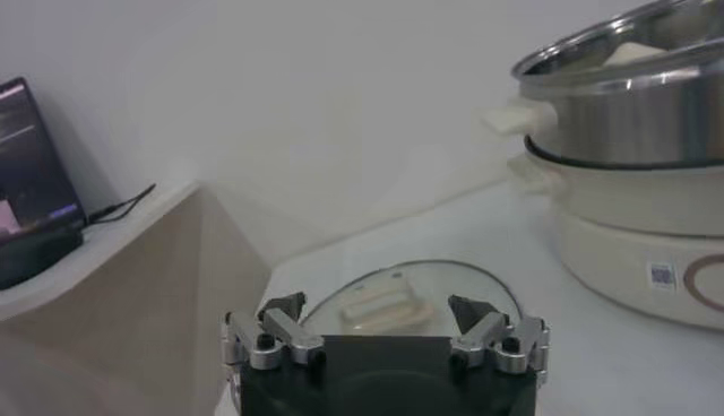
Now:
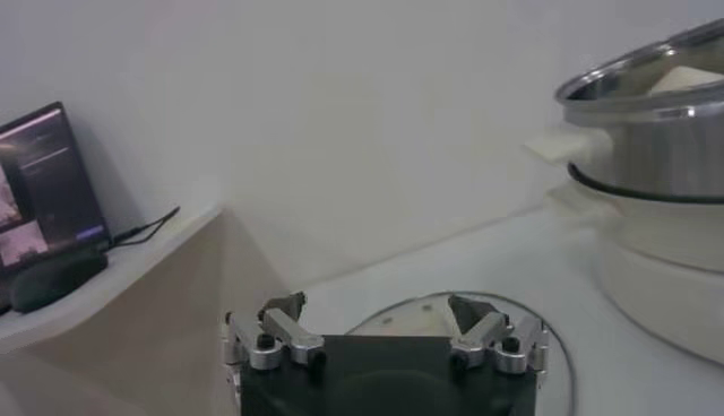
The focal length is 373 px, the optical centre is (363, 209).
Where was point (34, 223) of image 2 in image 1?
[5, 202]
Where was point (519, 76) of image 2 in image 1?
[487, 51]
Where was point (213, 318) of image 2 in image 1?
[190, 292]
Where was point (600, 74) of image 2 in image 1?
[555, 50]
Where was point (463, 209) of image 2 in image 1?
[434, 183]
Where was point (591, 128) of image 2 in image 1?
[539, 101]
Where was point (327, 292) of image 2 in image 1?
[304, 265]
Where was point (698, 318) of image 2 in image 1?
[630, 275]
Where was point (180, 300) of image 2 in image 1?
[159, 277]
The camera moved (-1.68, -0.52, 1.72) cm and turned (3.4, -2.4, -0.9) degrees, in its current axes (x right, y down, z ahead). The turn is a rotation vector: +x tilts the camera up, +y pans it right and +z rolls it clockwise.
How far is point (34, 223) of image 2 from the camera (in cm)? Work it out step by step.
Same point in image 1: (5, 202)
Lens distortion: small
Without the rotation = (5, 202) rotated by (-3.4, 2.4, 0.9) degrees = (34, 219)
Shift in y = 219 - 223 = -4 px, too small to triangulate
Depth by eye: about 62.8 cm
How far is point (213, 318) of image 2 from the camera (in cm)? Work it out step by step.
Same point in image 1: (190, 292)
Lens distortion: small
Without the rotation = (190, 292) rotated by (-3.4, 2.4, 0.9) degrees = (205, 311)
Shift in x = 205 - 213 = -8 px, too small to triangulate
Depth by eye: about 73.2 cm
